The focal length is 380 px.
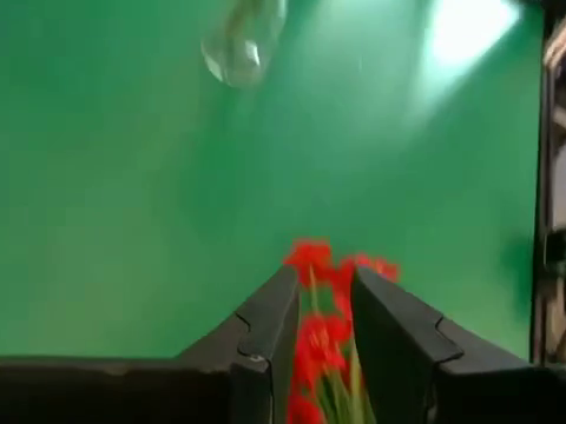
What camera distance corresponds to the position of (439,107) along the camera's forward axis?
42.2 cm

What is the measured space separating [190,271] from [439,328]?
0.721ft

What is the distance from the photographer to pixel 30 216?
24.3cm

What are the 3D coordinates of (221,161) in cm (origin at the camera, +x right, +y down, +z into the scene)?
(-4.9, -4.0, 30.4)

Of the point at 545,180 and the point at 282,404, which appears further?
the point at 545,180

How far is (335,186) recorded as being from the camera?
33.4 cm

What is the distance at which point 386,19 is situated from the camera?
447mm

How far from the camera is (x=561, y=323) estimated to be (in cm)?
36.7

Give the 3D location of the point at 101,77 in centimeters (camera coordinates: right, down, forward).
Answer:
(-14.1, -10.5, 29.5)

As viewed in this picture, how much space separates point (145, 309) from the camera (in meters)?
0.247

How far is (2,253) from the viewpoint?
0.231 metres

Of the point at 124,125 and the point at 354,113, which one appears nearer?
the point at 124,125

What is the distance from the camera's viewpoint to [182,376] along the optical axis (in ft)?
0.113

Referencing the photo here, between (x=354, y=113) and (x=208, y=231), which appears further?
(x=354, y=113)

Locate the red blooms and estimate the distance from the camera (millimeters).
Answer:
[327, 336], 269 millimeters

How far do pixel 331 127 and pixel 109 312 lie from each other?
0.242 metres

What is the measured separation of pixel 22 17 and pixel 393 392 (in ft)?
1.189
